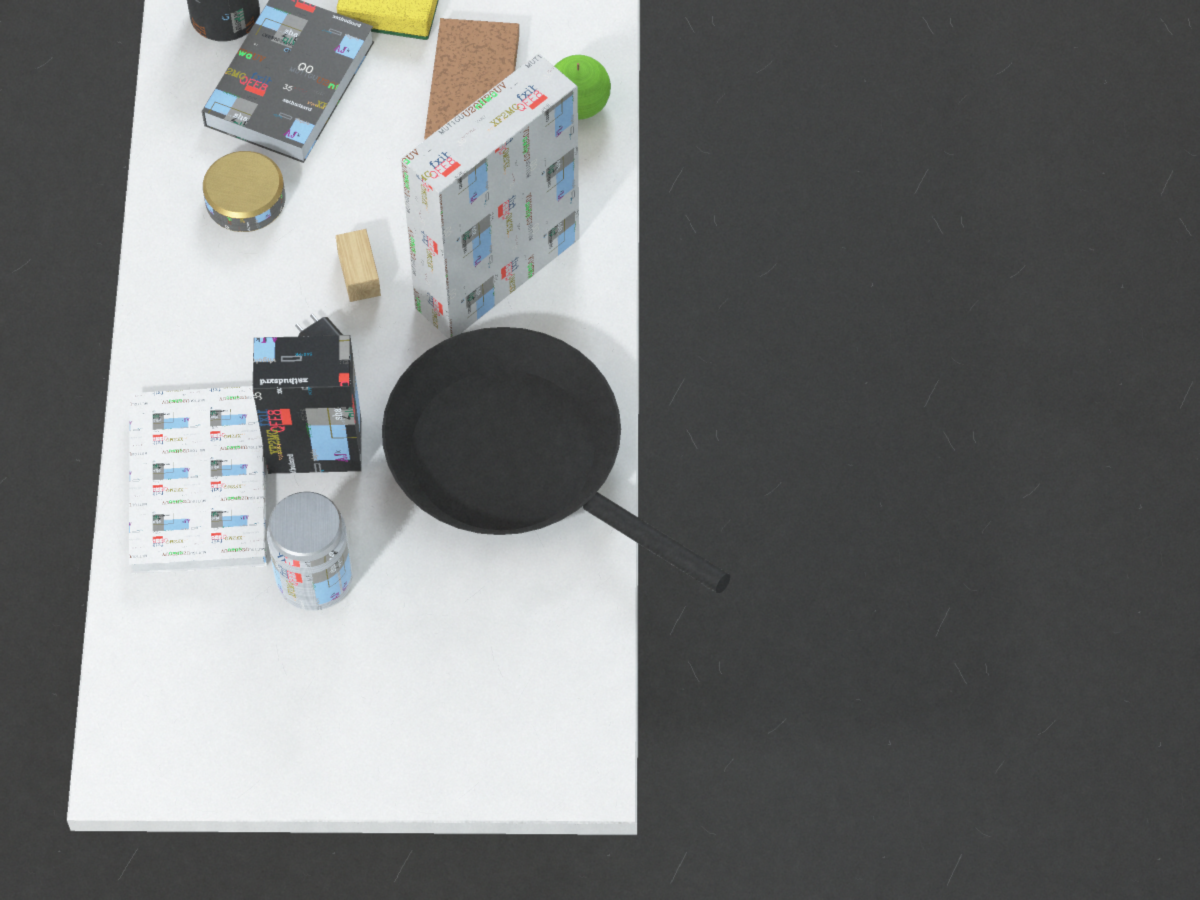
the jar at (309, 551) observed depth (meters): 3.11
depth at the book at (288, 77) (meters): 3.49
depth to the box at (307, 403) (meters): 3.17
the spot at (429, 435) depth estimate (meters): 3.31
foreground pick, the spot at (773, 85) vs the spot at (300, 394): spot at (300, 394)
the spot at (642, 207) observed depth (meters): 4.17
